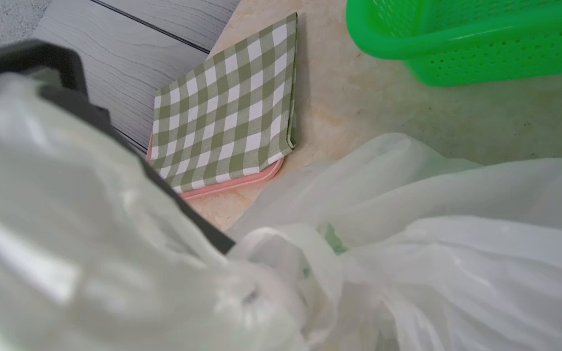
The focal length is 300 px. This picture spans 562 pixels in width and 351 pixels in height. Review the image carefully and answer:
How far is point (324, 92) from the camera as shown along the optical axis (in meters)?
0.366

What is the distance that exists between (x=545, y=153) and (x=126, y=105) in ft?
1.965

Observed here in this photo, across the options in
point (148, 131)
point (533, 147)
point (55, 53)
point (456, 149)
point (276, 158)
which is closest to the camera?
point (55, 53)

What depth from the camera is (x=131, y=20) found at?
51.1 centimetres

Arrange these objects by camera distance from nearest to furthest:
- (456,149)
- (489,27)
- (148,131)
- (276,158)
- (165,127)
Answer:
(489,27), (456,149), (276,158), (165,127), (148,131)

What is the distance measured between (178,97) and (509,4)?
0.460 metres

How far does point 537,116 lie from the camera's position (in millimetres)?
233

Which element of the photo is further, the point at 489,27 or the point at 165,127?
the point at 165,127

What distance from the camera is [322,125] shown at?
0.352 meters

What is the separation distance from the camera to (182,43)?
57.0cm

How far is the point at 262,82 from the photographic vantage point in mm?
423

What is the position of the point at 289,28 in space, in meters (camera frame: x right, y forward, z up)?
(0.012, 0.418, 0.190)

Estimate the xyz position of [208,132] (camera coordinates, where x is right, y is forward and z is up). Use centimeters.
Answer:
(-11.2, 45.6, 6.1)

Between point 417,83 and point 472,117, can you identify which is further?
point 417,83

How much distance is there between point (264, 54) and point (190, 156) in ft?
0.592

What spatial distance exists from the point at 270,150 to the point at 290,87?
0.079 meters

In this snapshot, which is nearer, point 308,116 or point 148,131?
point 308,116

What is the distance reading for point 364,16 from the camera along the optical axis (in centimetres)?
24.2

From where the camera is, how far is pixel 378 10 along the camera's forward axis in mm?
257

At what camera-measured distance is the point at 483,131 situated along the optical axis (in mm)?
251

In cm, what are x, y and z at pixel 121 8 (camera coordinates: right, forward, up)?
(-26.5, 49.7, 25.7)

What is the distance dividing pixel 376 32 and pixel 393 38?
2.1cm

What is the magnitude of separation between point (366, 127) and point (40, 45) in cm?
28.4
